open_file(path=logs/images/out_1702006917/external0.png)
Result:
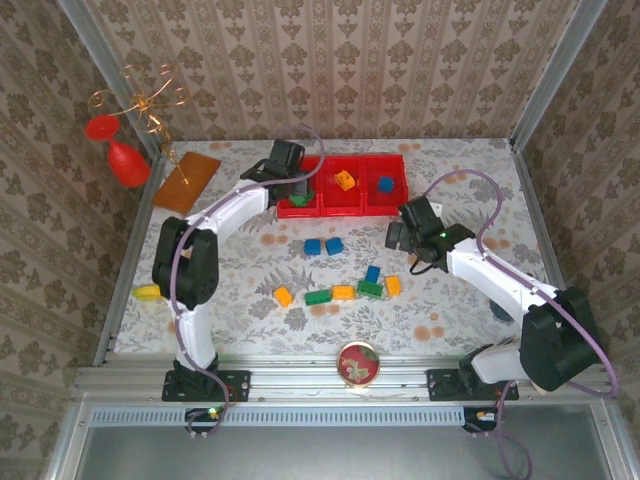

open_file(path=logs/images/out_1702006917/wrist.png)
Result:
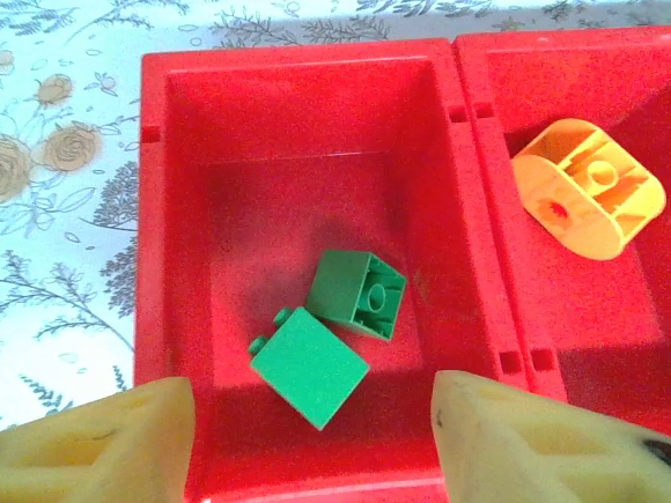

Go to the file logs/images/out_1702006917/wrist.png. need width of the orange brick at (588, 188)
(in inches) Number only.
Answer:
2.5
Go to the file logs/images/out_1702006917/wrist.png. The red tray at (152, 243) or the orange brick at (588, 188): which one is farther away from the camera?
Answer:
orange brick
